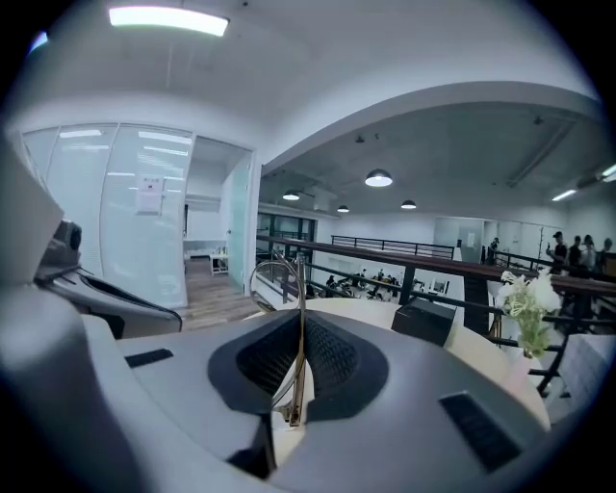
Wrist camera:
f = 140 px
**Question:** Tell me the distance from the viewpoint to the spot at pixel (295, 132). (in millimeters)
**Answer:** Looks like 1536mm.

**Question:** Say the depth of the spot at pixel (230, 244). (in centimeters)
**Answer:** Maybe 269.7cm.

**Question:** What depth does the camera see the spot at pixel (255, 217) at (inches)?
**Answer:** 85.2in, roughly.

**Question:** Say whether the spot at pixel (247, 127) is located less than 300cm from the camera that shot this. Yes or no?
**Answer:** Yes.

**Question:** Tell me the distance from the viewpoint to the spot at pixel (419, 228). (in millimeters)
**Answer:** 4955mm, roughly.

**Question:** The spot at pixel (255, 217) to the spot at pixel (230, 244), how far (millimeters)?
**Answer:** approx 984mm

